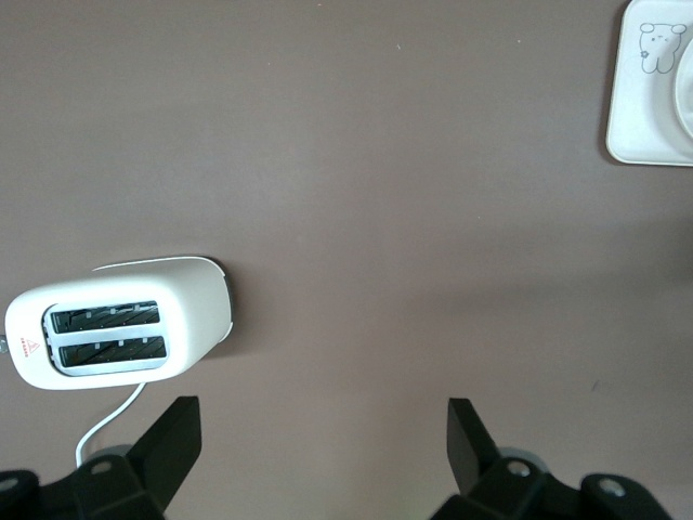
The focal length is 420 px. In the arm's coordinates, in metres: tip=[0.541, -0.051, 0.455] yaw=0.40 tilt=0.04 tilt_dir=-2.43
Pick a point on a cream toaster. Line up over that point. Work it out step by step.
Cream toaster: at (113, 326)
Where the gripper would land: (356, 275)
Error right in the image ~ -0.284 m
Error up in the image ~ -0.038 m
Image right, in the arm's axes = (cos(yaw), sin(yaw)) = (cos(0.40), sin(0.40)) = (0.921, 0.389)
Image up, in the arm's axes = (-sin(yaw), cos(yaw)) = (-0.389, 0.921)
Move = error right * image right + error up * image up = -0.284 * (0.921, 0.389) + (-0.038) * (-0.389, 0.921) = (-0.247, -0.145) m
Goal = tip + move = (0.541, -0.051) + (-0.247, -0.145) = (0.294, -0.196) m
Length of the move = sqrt((-0.247)**2 + (-0.145)**2) = 0.286 m
Lined up already (within 0.02 m)? 0.286 >= 0.02, so no
